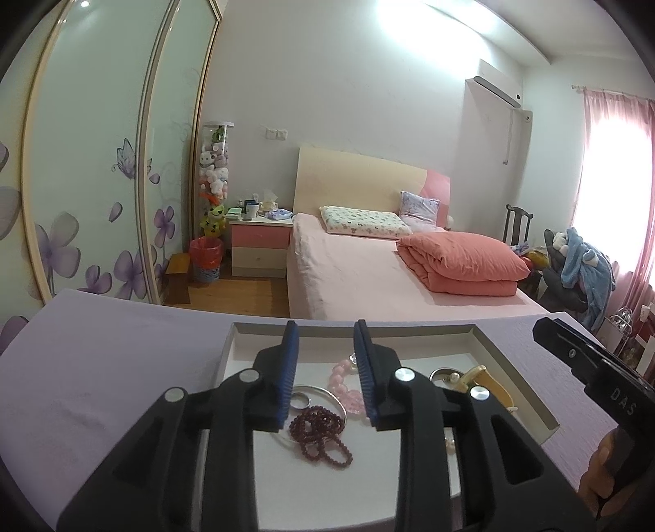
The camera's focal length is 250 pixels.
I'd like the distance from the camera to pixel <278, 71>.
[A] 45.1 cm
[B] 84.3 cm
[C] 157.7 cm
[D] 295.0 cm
[C] 157.7 cm
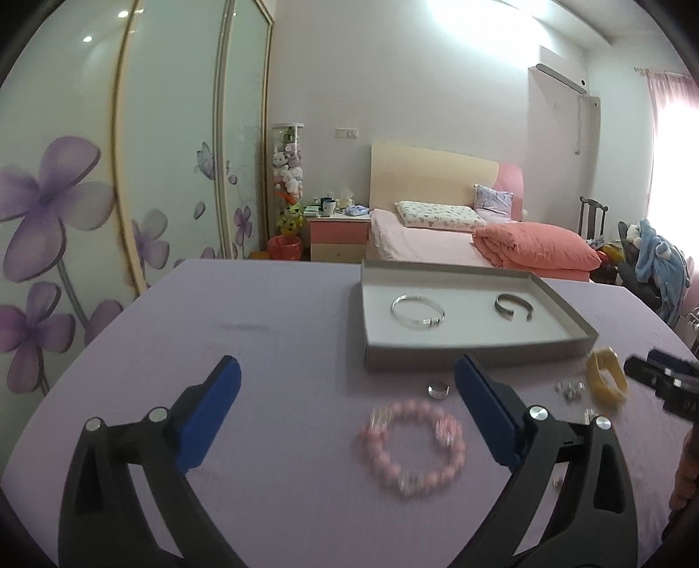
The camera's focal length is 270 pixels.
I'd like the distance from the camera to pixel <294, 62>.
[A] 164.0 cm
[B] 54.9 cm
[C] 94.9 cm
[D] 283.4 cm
[A] 164.0 cm
